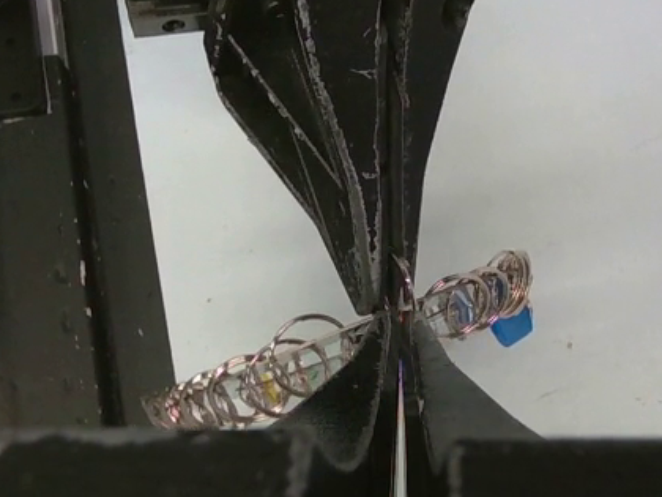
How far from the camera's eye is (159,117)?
1.404 feet

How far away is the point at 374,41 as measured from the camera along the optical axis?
131 mm

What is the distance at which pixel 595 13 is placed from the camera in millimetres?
471

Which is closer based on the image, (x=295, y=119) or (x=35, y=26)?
(x=295, y=119)

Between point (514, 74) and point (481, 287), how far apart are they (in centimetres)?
31.2

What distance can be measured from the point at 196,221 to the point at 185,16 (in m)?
0.252

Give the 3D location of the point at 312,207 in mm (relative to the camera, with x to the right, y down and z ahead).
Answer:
(-5, -12, 176)

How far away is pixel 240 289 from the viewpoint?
39.9cm

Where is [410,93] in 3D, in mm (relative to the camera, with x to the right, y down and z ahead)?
(18, -36, 141)

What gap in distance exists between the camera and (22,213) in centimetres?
40.1

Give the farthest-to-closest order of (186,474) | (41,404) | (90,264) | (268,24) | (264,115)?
1. (90,264)
2. (41,404)
3. (264,115)
4. (268,24)
5. (186,474)

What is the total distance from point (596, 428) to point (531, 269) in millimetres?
113

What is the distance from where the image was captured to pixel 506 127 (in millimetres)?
440

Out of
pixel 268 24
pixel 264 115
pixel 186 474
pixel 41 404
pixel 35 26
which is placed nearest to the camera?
pixel 186 474

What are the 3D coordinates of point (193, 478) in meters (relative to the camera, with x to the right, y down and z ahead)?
(-0.007, 0.012, 0.034)

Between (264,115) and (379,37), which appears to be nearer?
(379,37)

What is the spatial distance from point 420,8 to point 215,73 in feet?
0.224

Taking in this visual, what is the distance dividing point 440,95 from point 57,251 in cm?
31.8

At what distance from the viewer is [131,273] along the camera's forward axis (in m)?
0.402

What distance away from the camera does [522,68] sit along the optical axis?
45.4 cm

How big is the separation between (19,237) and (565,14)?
419 millimetres

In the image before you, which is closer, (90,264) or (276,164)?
(276,164)

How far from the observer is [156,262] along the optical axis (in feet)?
1.324
